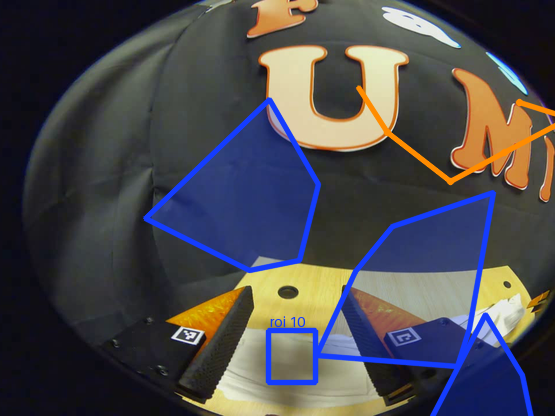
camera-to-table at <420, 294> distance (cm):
36.3
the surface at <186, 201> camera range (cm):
49.4
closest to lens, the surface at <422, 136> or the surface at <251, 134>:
surface at <422, 136>
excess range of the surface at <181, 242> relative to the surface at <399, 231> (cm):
13.1
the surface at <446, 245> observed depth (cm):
35.7
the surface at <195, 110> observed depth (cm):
40.0
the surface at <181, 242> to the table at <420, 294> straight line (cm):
75.8
